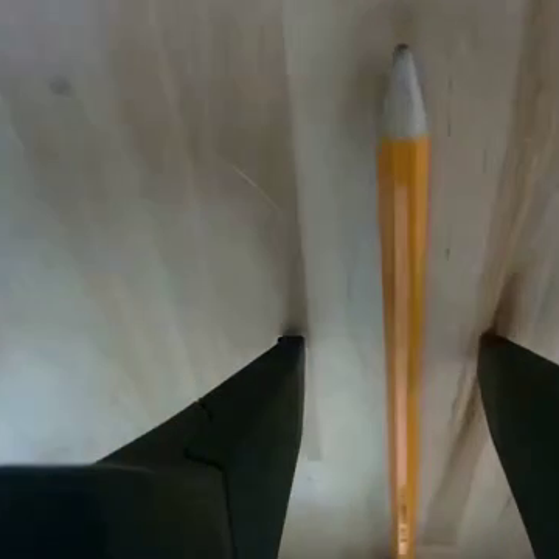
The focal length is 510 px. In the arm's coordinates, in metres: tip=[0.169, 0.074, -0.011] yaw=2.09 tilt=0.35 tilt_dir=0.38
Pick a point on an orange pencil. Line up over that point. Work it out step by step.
Orange pencil: at (404, 156)
Spot straight below the gripper: (402, 363)
Gap right in the picture ~ -0.003 m
Gap up in the picture ~ 0.050 m
Picture right, in the arm's axes = (cos(yaw), sin(yaw)) = (cos(2.09), sin(2.09)) = (-0.496, 0.868)
Picture up, in the arm's axes = (-sin(yaw), cos(yaw)) = (-0.868, -0.496)
Move = gap right * picture right + gap up * picture up = -0.003 * (-0.496, 0.868) + 0.050 * (-0.868, -0.496) = (-0.042, -0.027) m
Goal = tip + move = (0.169, 0.074) + (-0.042, -0.027) = (0.127, 0.047) m
Distance to move = sqrt((-0.042)**2 + (-0.027)**2) = 0.050 m
Lined up before moving (within 0.02 m)? 0.050 >= 0.02, so no
